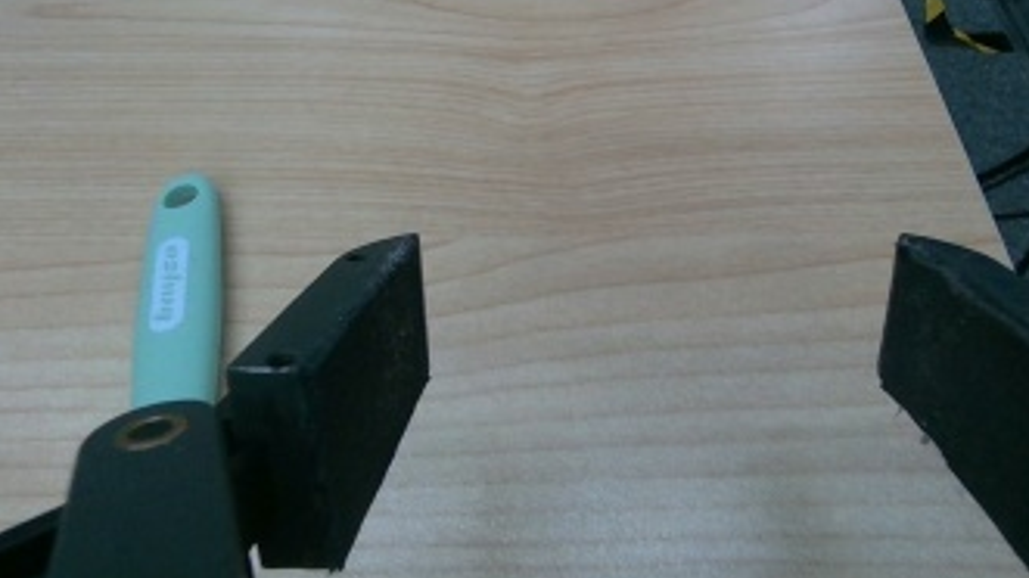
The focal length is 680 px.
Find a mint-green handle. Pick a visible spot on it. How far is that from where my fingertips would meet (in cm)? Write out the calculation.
Where the fingertips would meet: pixel (652, 271), depth ≈ 11.2 cm
Mint-green handle: pixel (175, 327), depth ≈ 13.9 cm
Forward = object depth - fingertip depth = 13.9 - 11.2 = 2.7 cm
Right of the fingertips ≈ -9.7 cm
Down from the fingertips ≈ 1.3 cm
Total distance = sqrt(forward^2 + right^2 + down^2) = sqrt(2.7^2 + (-9.7)^2 + 1.3^2) = 10.2 cm
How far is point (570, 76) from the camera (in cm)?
19.0
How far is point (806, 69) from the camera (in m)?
0.19
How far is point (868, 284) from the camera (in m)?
0.15
